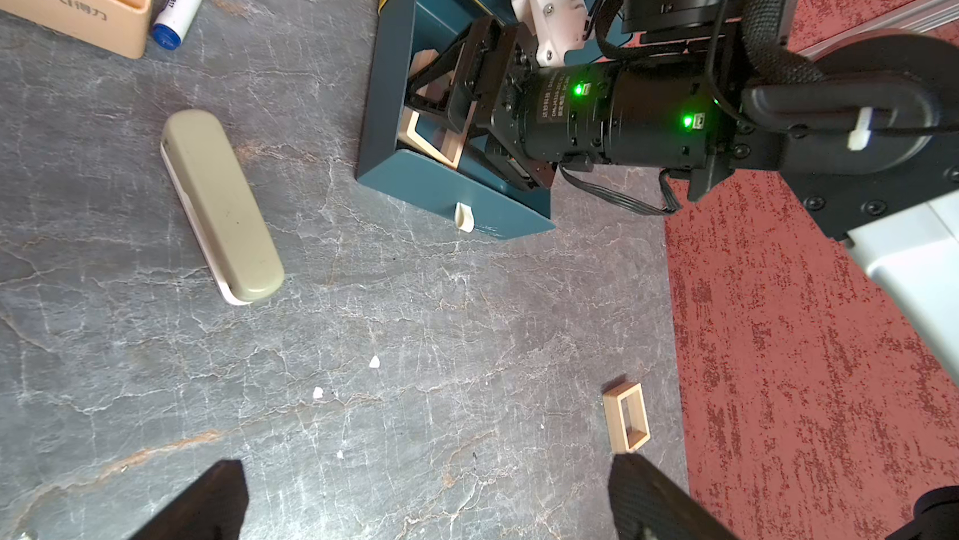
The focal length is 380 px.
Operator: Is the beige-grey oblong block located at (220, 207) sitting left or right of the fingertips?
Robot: Easy: left.
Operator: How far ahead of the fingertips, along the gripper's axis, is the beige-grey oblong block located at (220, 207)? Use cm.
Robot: 13.6 centimetres along the approach axis.
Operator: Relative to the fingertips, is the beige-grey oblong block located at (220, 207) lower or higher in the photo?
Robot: The beige-grey oblong block located at (220, 207) is higher in the photo.
